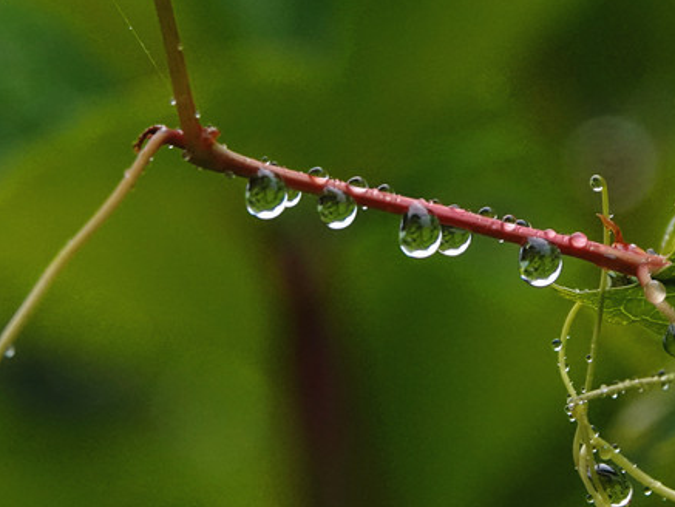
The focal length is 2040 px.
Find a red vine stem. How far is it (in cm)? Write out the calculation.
Position in the image: (366, 198)
Opposite edges: (172, 91), (644, 277)
Span in pixels = √((644 − 172)² + (277 − 91)²) = 507 px
Actual span ≈ 3.5 cm
Distance = focal length × actual span / span in pixels = 2040 × 3.5 / 507 = 14.1 cm
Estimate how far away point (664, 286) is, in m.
0.14
